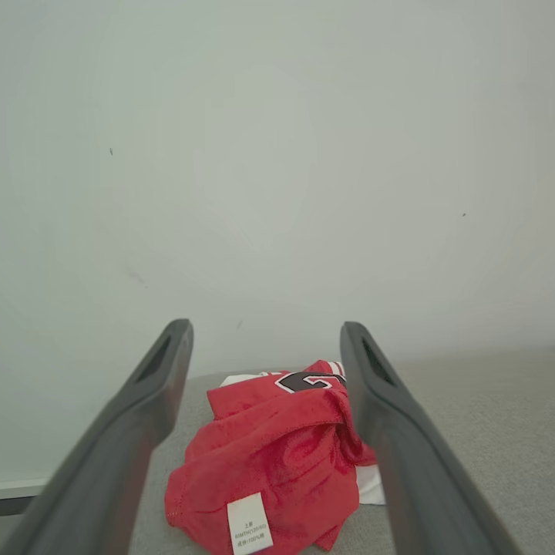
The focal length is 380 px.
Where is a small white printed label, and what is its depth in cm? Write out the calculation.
Position in the image: (247, 513)
Edges: (229, 529), (267, 520)
Span in pixels = sqrt((267 - 229)^2 + (529 - 520)^2) = 39 px
Physical span: about 2.5 cm
Depth = focal length * physical span / span in pixels = 380 * 2.5 / 39 = 24.4 cm
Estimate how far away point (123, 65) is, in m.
0.45
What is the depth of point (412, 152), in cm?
56.5
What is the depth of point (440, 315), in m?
0.69
